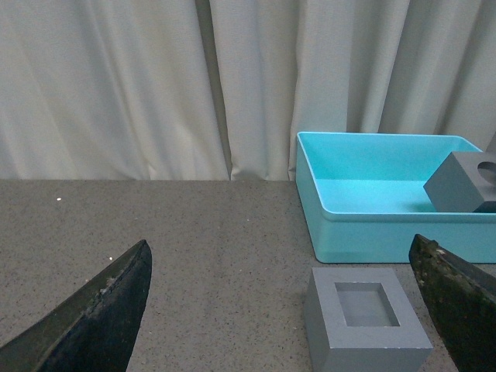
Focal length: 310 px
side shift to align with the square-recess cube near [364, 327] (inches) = right 4
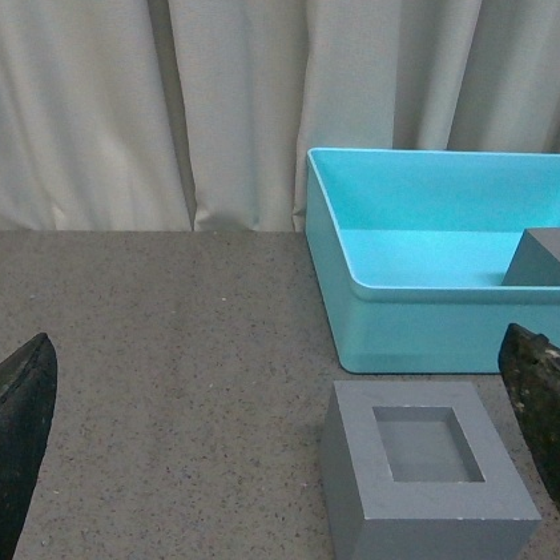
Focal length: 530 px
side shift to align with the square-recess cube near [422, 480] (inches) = right 4
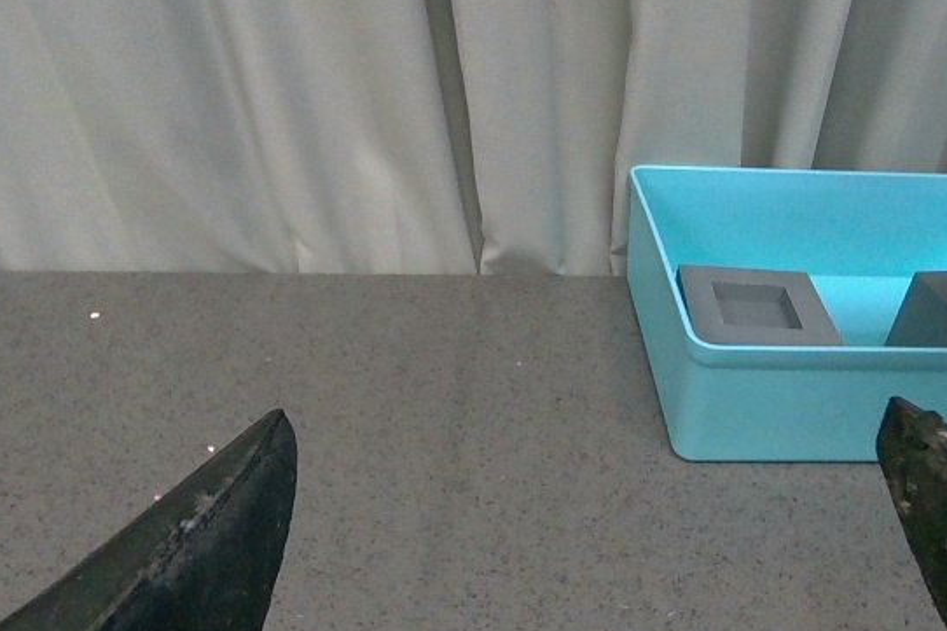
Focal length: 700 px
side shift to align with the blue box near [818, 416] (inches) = right 7
